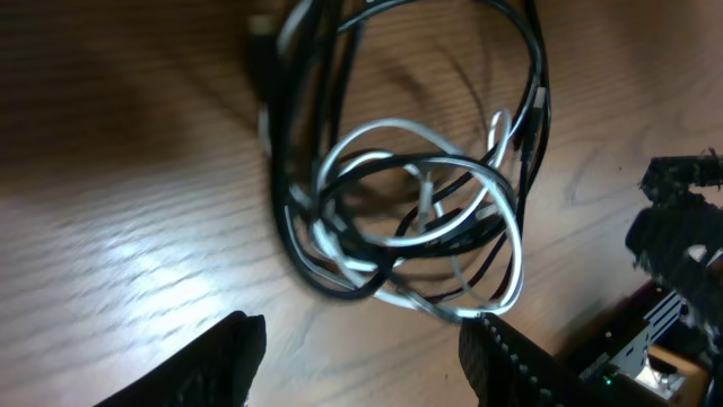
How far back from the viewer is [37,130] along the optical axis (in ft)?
0.368

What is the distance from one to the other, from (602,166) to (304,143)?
0.858 ft

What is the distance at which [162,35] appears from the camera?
0.401 ft

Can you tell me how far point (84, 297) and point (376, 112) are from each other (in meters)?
0.139

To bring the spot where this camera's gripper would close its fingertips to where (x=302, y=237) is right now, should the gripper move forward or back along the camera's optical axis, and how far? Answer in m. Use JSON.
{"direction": "forward", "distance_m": 0.076}

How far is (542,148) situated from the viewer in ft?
0.790

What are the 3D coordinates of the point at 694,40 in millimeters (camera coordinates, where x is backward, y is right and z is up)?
(-322, 292, 145)

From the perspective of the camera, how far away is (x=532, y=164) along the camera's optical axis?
9.42 inches

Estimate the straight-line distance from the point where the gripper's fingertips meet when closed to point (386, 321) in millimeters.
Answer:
126

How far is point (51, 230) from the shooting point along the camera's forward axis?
4.75 inches

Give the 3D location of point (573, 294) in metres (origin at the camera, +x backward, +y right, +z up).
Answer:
(-0.331, 0.190, -0.082)

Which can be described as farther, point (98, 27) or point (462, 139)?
point (462, 139)

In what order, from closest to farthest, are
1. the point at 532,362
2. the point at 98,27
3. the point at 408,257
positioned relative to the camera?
the point at 532,362 < the point at 98,27 < the point at 408,257

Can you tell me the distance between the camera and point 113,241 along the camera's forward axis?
131mm

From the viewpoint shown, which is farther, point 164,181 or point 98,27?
point 164,181

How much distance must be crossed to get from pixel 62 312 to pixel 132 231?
0.120ft

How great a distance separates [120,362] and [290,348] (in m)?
0.073

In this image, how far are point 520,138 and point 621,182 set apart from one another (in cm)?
16.2

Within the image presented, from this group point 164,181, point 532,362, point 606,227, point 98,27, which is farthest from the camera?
point 606,227

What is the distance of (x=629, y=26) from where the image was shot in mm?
264

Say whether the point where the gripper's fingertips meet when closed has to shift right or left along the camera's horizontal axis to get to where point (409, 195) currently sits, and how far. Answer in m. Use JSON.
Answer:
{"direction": "right", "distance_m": 0.025}

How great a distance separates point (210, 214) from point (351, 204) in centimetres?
6.5

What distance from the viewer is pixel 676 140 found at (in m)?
0.359

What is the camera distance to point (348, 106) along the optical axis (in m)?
0.165

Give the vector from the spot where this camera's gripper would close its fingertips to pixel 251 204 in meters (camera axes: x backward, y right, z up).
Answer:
(-0.059, -0.046, 0.034)

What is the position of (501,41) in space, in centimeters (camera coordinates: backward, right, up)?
(-20.3, 7.6, 9.1)

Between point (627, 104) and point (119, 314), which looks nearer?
point (119, 314)
